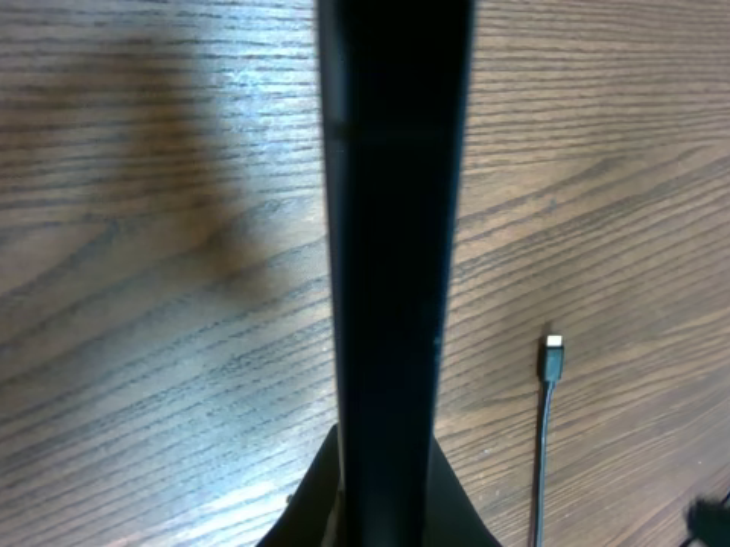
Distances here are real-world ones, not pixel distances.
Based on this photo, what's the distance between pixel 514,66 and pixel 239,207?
roughly 13.2 cm
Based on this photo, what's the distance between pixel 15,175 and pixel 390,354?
roughly 14.6 cm
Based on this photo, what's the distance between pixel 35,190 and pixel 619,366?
roughly 31.3 cm
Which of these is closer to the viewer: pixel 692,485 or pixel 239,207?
pixel 239,207
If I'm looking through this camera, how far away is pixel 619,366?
roughly 30.5 cm
